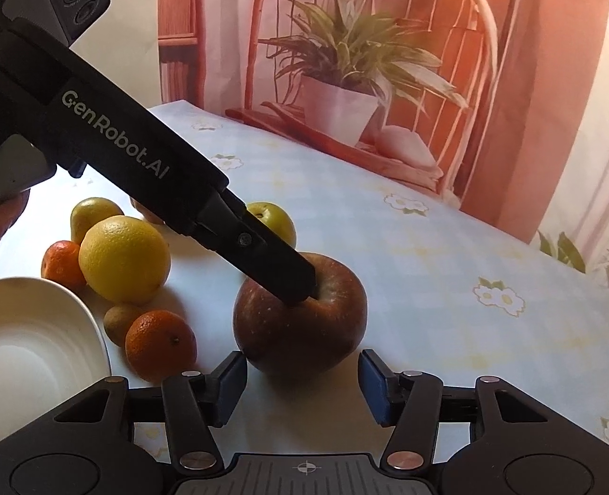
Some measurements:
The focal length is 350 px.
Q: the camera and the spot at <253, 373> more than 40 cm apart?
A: No.
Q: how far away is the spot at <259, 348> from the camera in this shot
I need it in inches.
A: 5.6 in.
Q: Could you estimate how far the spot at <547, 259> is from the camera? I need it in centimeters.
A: 29.6 cm.
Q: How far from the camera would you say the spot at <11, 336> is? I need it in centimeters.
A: 16.6 cm.
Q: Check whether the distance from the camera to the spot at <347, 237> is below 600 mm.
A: Yes.
